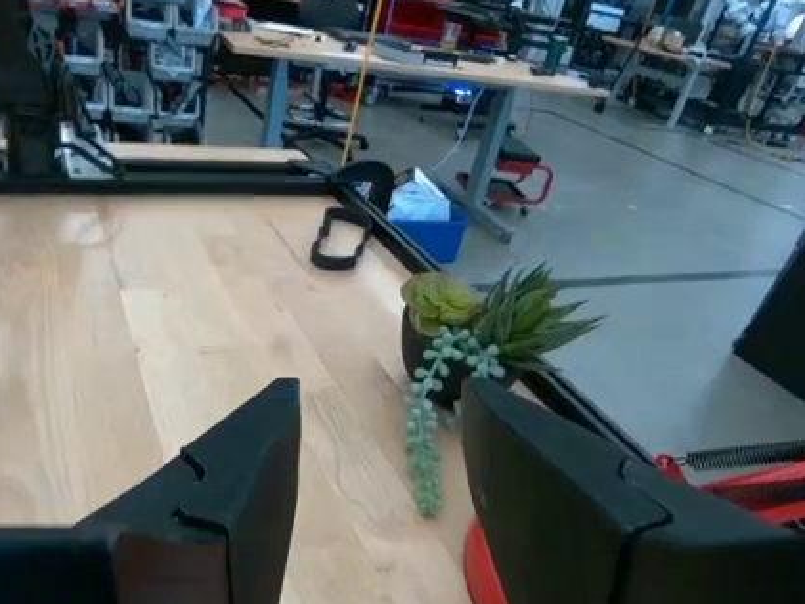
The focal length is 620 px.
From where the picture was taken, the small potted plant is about 43.0 centimeters away.
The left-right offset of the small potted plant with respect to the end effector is 9.7 centimeters to the right.
